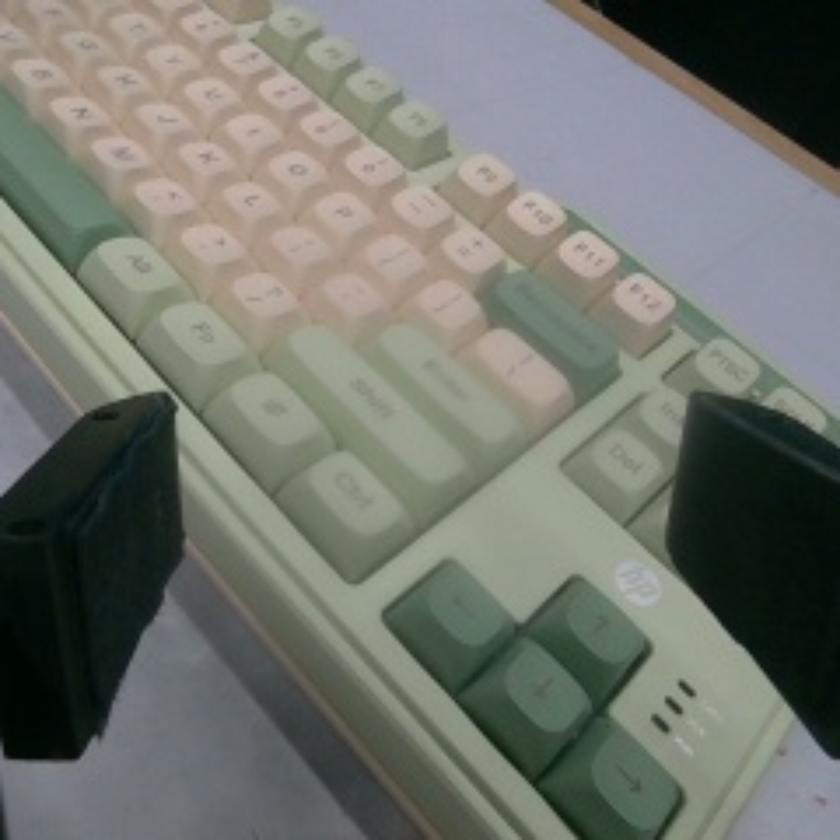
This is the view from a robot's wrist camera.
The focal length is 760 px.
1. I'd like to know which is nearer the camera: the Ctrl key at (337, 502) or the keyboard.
The Ctrl key, by the look of it.
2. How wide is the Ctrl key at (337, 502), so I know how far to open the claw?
Approximately 23 millimeters.
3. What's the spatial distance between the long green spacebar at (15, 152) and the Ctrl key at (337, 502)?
Looks like 117 millimeters.
